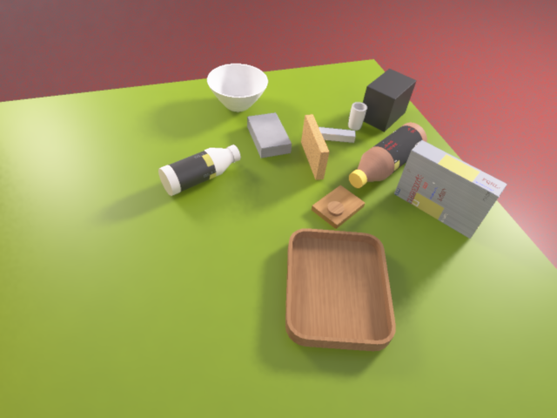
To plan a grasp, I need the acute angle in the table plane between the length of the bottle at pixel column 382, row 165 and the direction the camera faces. about 40°
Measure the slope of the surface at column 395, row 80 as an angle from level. about 0°
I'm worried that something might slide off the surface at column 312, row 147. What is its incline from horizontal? about 90°
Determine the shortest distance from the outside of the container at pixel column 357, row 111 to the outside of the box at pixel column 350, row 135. about 2.2cm
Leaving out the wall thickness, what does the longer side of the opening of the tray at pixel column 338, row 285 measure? about 17.7cm
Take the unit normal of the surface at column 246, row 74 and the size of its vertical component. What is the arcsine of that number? about 27°
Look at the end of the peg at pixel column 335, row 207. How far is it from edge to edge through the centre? about 2.8cm
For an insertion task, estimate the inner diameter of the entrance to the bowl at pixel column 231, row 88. about 12.0cm
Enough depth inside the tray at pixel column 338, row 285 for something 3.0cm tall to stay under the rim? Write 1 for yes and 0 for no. 0
